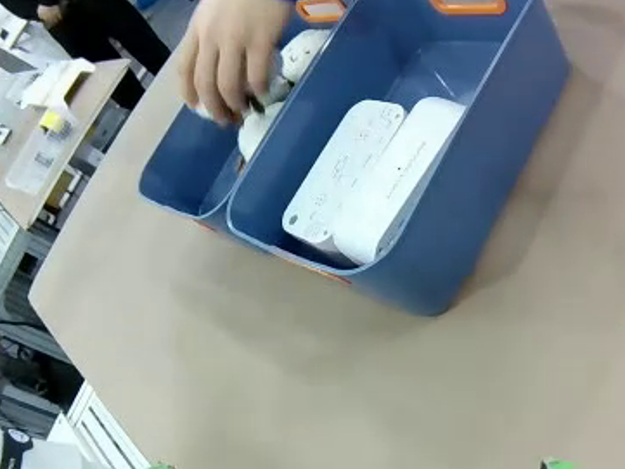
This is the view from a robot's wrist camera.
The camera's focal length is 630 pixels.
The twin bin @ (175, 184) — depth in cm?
70.9 centimeters
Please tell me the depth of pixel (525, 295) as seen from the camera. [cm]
41.3 centimeters
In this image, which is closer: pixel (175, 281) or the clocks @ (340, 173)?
the clocks @ (340, 173)
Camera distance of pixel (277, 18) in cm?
51.7 centimeters
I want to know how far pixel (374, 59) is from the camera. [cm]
58.5 centimeters
